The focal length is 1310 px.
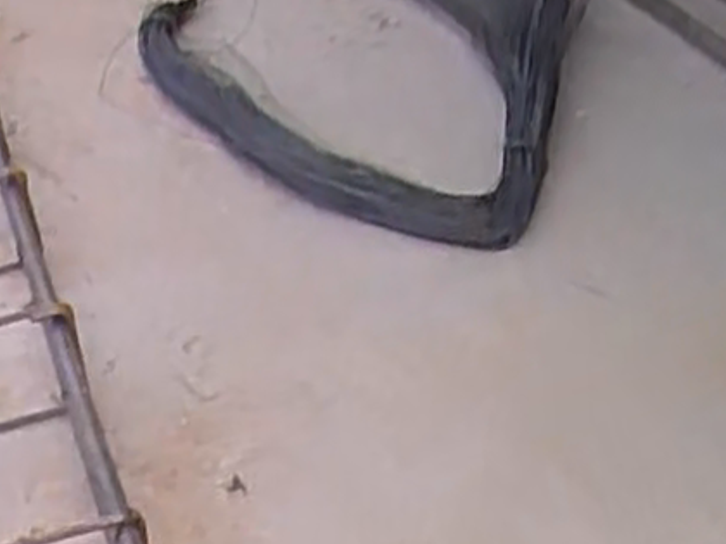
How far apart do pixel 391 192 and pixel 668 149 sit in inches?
7.35

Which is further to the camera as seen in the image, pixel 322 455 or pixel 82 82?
pixel 82 82

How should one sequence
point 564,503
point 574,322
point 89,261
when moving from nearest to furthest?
point 564,503 → point 574,322 → point 89,261

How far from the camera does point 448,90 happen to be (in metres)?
0.895

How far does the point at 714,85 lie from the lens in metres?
0.903

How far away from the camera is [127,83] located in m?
0.936

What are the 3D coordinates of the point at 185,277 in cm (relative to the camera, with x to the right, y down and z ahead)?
(-10.6, 0.3, 78.2)

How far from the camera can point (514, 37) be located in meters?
0.893

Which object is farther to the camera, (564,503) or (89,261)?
(89,261)

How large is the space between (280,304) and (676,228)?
24.5 centimetres

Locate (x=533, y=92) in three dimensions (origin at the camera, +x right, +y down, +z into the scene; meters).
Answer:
(0.108, -0.115, 0.842)

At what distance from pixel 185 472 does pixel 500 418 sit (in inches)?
6.48

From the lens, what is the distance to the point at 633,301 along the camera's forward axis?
750 mm

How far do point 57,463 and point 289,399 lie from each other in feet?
0.410

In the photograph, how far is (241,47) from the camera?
3.136 ft

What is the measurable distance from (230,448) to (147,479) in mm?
45

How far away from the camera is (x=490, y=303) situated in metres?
0.756

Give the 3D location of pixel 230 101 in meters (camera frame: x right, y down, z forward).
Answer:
(-0.087, -0.112, 0.859)

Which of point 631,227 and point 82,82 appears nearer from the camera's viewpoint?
point 631,227

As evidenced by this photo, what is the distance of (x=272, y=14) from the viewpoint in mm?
998

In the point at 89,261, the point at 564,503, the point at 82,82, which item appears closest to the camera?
the point at 564,503

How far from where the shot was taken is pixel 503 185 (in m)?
0.808

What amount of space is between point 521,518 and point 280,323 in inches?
7.30
